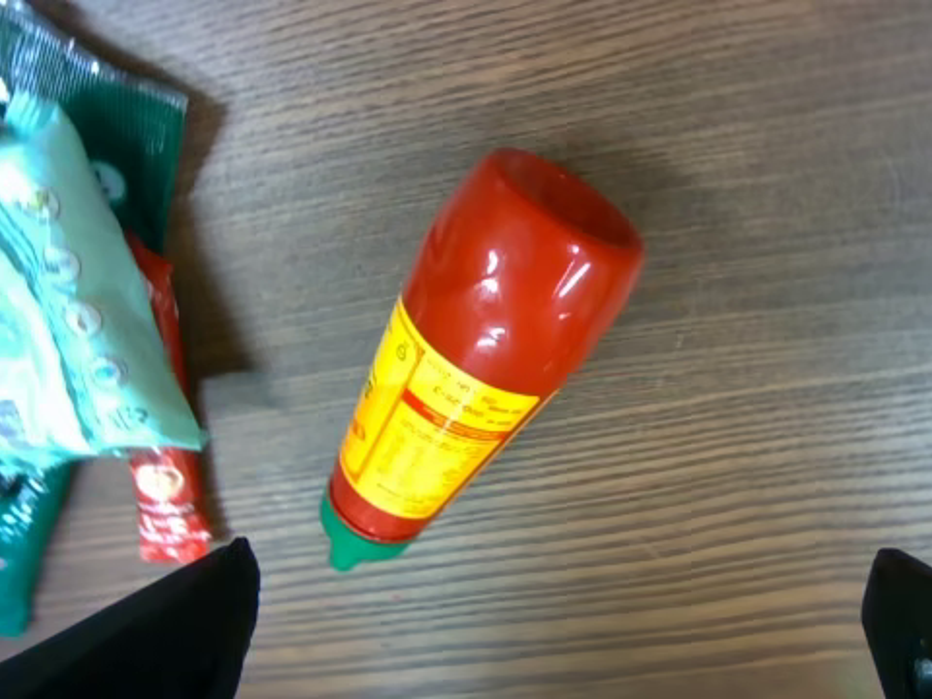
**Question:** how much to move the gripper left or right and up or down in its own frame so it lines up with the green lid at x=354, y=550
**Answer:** Move the gripper 7.8 centimetres to the left and 9.5 centimetres down.

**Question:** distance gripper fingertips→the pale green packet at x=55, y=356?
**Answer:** My estimate: 20.5 centimetres.

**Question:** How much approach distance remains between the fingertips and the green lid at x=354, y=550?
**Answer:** Approximately 11.0 centimetres.

